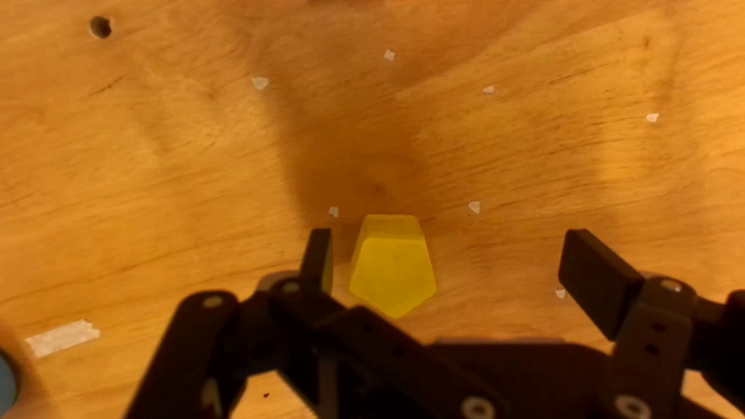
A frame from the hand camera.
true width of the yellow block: 1.4 inches
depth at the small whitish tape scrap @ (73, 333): 9.5 inches
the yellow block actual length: 2.0 inches
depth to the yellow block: 7.7 inches
